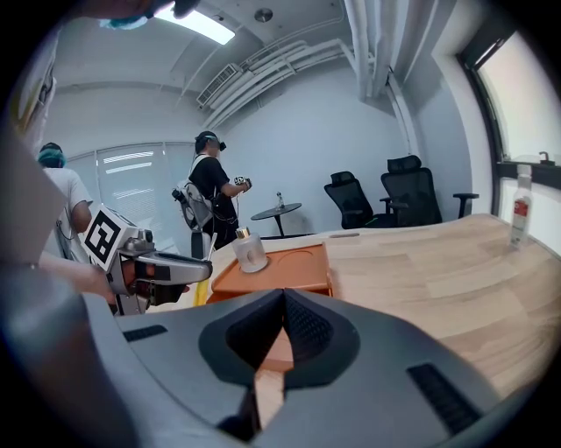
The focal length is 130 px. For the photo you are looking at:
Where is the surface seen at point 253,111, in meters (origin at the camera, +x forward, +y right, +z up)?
(2.002, -0.541, 2.092)

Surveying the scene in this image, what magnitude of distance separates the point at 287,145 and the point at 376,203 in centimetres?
162.3

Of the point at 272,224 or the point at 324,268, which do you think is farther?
the point at 272,224

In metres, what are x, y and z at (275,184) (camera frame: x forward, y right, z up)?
(2.273, -0.126, 0.694)

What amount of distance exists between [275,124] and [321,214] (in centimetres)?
171.2

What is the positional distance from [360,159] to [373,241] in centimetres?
170.3

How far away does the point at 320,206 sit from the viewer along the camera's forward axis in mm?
2072

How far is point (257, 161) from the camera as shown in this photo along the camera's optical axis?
2285mm

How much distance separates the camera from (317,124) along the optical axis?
5.425 ft

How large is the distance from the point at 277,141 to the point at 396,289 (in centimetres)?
238.3

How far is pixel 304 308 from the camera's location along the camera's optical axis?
0.08 m

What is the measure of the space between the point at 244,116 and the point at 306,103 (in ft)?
4.11

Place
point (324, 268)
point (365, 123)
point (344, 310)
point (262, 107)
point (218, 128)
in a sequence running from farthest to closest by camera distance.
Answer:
point (218, 128) > point (262, 107) > point (365, 123) > point (324, 268) > point (344, 310)

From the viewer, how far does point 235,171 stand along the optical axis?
100.61 inches

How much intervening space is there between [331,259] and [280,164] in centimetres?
208.0

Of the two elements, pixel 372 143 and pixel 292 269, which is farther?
pixel 372 143

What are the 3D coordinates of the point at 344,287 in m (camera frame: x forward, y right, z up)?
(0.249, 0.129, -0.136)

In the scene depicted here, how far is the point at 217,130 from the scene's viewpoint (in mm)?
2288

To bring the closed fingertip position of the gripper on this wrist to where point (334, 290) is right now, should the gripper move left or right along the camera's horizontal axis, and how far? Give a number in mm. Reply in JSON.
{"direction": "right", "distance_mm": 116}

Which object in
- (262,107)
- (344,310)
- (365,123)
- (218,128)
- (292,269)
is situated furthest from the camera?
(218,128)

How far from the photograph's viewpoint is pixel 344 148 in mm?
1611

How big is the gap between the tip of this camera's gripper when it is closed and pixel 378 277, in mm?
260

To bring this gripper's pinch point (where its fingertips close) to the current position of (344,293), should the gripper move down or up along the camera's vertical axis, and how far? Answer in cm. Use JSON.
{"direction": "down", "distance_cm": 8.9}

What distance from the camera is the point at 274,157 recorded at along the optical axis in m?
2.13

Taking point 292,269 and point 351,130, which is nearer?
point 292,269

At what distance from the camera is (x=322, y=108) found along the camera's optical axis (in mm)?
1530

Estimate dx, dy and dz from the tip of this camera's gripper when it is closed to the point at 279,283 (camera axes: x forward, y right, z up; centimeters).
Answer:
(12.1, 0.0, -5.5)
